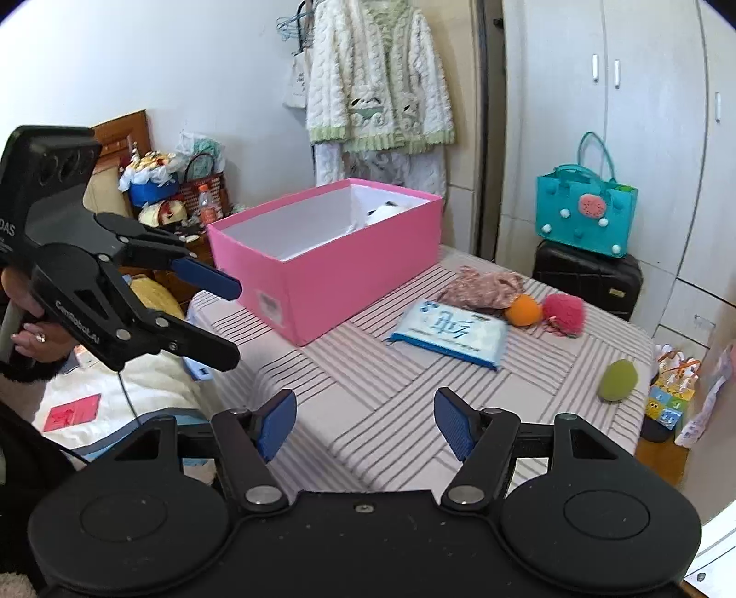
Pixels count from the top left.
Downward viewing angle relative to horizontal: 33°
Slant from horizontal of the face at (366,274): 89°
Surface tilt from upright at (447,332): 86°
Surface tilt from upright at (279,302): 1°
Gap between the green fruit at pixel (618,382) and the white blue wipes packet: 11.7 cm
